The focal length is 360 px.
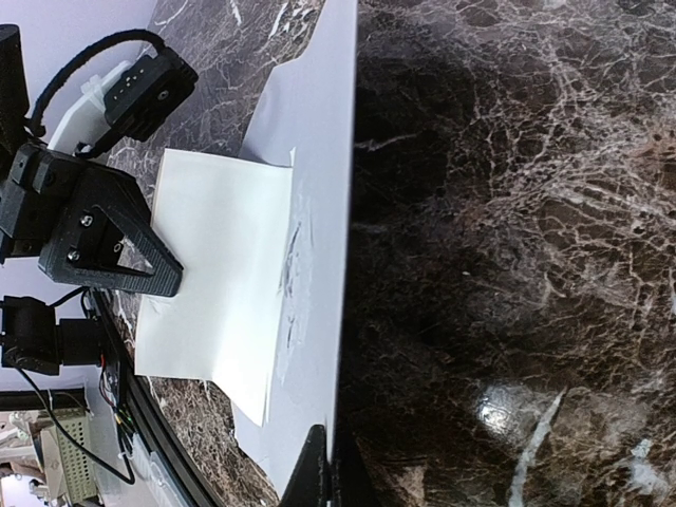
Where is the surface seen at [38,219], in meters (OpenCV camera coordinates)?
(-0.149, -0.018, 0.145)

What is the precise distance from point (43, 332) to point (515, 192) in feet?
1.53

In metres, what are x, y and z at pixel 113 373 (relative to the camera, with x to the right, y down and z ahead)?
(-0.254, 0.141, 0.360)

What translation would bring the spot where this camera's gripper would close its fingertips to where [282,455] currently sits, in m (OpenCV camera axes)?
(-0.021, 0.041, 0.055)

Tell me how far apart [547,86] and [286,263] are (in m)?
0.12

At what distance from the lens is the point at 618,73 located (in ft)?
0.24

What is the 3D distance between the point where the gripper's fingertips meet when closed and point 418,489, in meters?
0.05

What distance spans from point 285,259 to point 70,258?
0.12 m

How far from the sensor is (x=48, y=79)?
15.97 inches

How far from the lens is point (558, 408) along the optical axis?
8.2cm

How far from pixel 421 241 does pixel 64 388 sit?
763mm

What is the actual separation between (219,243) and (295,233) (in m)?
0.05

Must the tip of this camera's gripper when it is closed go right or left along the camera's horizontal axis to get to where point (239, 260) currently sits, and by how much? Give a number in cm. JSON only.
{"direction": "left", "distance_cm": 4.6}

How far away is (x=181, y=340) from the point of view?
0.598ft

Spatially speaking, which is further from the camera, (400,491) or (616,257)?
(400,491)

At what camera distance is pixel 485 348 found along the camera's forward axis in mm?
100

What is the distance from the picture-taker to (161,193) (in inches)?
6.81

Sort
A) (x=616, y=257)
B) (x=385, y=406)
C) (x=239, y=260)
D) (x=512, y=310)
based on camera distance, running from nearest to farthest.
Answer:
(x=616, y=257) < (x=512, y=310) < (x=385, y=406) < (x=239, y=260)

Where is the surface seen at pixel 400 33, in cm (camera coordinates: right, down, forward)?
(3.0, -9.0, 12.7)

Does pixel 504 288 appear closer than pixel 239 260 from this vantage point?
Yes

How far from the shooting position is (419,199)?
0.12 m

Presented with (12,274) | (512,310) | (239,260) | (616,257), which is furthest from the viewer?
(12,274)

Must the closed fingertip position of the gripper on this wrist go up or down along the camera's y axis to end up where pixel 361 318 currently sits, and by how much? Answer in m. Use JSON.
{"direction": "up", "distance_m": 0.028}

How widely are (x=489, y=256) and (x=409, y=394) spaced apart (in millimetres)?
54

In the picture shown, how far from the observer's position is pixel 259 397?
169mm

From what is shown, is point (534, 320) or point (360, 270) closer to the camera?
point (534, 320)

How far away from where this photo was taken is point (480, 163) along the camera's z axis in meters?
0.10
